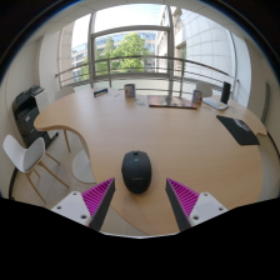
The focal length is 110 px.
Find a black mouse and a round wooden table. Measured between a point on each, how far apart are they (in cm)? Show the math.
Black mouse: pixel (136, 170), depth ≈ 21.2 cm
Round wooden table: pixel (150, 131), depth ≈ 37.2 cm
Gap in the image plane ≈ 9.8 cm
Depth gap = 37.2 − 21.2 = 16.0 cm
Distance = √(gap in the image plane² + depth gap²) = √(9.8² + 16.0²) = 18.8 cm
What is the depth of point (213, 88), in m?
1.67
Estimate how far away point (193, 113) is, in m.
0.50
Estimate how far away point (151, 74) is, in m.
1.70
